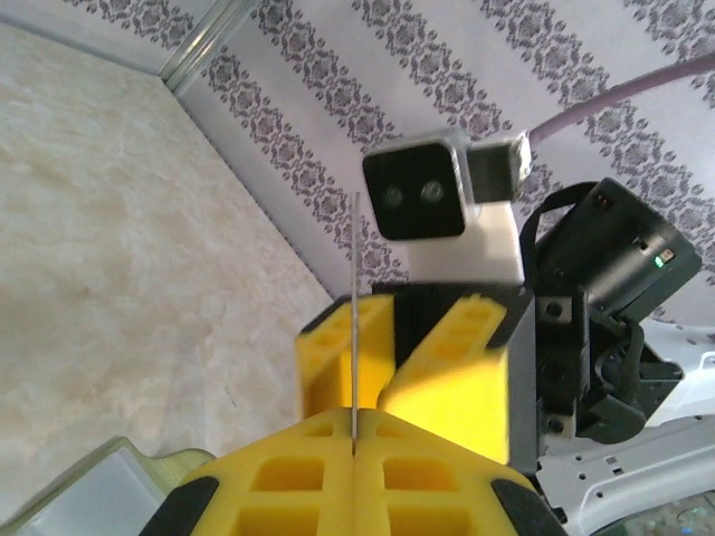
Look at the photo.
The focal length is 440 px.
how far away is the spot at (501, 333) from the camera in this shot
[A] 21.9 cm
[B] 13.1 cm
[B] 13.1 cm
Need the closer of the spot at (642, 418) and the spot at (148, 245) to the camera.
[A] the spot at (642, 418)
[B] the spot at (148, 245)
[A] the spot at (642, 418)
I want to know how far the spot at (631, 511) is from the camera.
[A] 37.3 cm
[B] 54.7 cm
[A] 37.3 cm
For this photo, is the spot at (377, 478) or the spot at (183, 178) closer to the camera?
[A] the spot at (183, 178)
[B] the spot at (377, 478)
[B] the spot at (377, 478)
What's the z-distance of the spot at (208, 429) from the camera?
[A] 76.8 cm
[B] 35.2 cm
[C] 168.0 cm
[B] 35.2 cm
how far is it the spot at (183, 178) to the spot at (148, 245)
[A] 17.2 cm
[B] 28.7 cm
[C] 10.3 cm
[A] 17.2 cm
